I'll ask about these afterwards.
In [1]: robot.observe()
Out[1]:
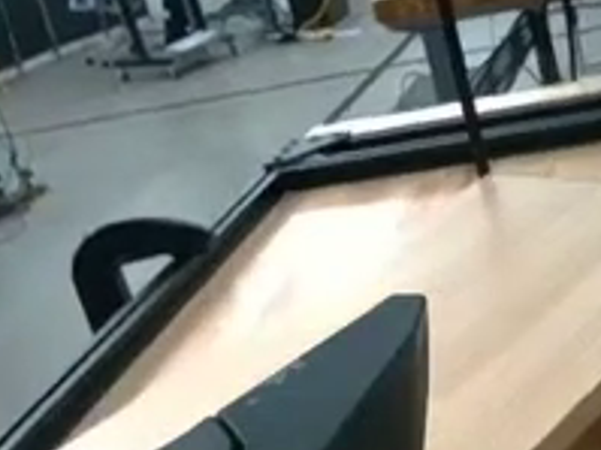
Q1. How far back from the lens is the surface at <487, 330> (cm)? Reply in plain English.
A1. Looks like 42.1 cm.

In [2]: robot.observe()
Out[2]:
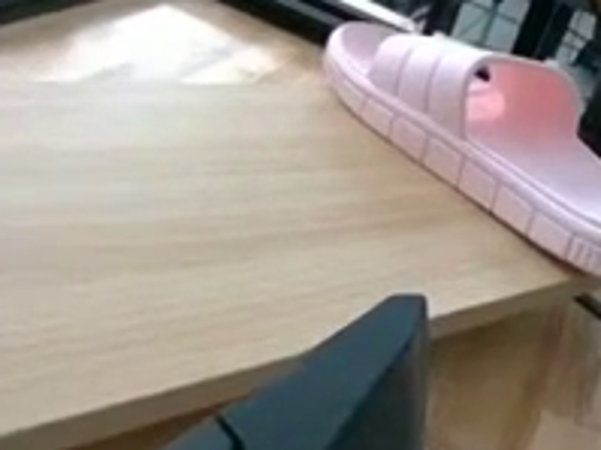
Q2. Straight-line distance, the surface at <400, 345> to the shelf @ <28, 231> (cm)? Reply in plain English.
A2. approx 28.9 cm

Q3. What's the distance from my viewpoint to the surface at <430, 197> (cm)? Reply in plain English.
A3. Maybe 47.6 cm.

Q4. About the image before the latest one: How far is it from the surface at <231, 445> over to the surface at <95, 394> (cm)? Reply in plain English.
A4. Approximately 53.3 cm.

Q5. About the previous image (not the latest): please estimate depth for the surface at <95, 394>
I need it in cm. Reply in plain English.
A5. Its depth is about 59.1 cm.

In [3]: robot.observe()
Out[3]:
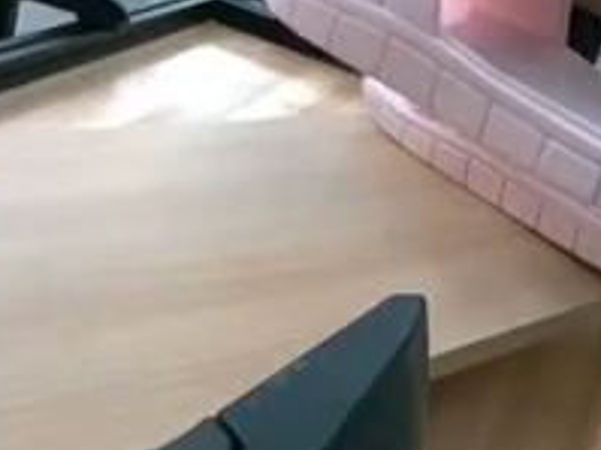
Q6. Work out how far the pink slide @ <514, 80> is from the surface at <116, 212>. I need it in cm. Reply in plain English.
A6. I get 16.7 cm.

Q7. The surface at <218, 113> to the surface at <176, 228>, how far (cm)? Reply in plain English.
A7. About 24.5 cm, straight-line.

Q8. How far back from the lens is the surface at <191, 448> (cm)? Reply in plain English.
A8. It's roughly 7.5 cm from the lens.

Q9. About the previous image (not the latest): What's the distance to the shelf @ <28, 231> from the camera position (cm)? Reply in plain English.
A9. It's roughly 36.3 cm from the lens.

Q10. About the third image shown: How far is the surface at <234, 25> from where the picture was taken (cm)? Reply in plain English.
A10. I'd estimate 80.6 cm.

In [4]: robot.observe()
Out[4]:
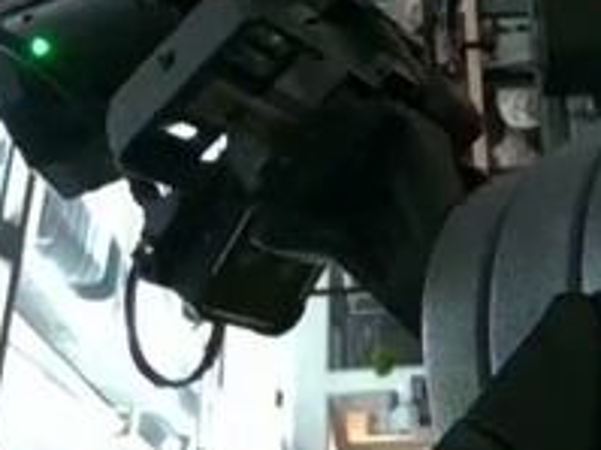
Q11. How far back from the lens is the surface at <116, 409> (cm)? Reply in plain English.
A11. Roughly 439.6 cm from the viewpoint.

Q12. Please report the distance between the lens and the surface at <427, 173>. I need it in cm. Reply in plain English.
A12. Approximately 29.0 cm.

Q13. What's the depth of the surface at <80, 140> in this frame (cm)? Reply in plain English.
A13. The surface at <80, 140> sits about 33.7 cm away.

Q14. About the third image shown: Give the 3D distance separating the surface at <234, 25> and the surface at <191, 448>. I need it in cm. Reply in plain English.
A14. Roughly 75.3 cm in a straight line.

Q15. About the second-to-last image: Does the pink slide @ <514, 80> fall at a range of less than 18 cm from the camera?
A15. no

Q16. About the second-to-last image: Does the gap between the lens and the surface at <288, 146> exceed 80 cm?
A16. no

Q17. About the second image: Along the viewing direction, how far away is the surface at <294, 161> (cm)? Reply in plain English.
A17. 47.0 cm from the camera.

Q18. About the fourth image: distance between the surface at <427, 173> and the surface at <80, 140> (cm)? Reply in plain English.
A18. Close to 11.6 cm.

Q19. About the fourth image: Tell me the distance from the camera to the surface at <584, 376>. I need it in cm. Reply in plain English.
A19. That's 8.1 cm.

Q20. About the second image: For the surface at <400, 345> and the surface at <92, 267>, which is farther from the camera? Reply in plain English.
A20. the surface at <92, 267>

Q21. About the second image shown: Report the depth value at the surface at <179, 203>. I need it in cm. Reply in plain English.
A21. Maybe 40.7 cm.

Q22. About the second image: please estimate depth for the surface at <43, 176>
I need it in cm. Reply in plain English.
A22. The depth is 39.7 cm.

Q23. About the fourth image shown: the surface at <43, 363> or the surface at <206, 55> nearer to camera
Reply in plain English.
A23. It's the surface at <206, 55>.

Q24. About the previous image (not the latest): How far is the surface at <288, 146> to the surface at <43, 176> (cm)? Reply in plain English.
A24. Straight line: 12.3 cm.

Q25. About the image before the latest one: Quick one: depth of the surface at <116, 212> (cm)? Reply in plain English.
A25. Close to 41.1 cm.

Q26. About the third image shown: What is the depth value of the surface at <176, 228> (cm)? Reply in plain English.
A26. Looks like 41.1 cm.

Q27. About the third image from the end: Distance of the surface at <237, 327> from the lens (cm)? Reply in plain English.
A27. It's 34.3 cm away.

